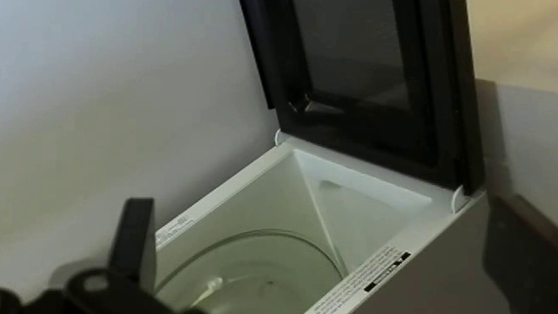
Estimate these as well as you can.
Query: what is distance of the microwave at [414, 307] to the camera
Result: about 569 mm
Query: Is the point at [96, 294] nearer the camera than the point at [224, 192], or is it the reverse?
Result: the point at [96, 294]
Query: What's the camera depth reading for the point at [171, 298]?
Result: about 691 mm
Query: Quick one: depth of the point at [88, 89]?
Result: about 638 mm
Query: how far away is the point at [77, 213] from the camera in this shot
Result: about 666 mm
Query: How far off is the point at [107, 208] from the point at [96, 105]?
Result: about 121 mm
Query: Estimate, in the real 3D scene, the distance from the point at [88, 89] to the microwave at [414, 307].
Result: about 387 mm
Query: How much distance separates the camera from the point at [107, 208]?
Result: about 688 mm
